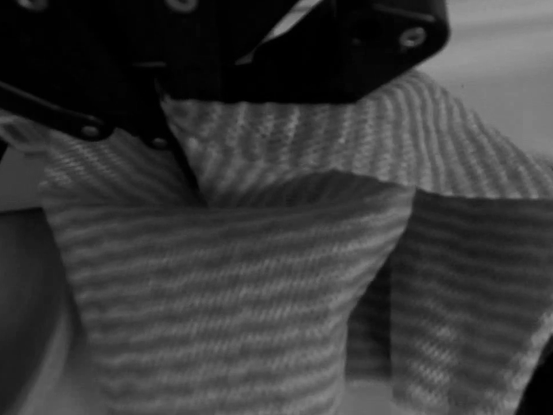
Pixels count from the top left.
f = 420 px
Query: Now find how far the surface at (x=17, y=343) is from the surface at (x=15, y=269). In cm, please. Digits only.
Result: 2.8
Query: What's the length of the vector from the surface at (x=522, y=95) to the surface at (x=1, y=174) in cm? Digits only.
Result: 23.7
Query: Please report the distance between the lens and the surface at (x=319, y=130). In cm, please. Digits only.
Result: 10.4
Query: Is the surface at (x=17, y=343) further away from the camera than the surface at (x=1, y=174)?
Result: no
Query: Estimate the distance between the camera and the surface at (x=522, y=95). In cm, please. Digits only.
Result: 18.5
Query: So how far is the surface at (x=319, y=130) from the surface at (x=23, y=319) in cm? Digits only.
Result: 11.6
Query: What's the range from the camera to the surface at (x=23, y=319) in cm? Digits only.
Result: 14.3
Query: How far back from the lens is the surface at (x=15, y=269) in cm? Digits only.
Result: 15.3
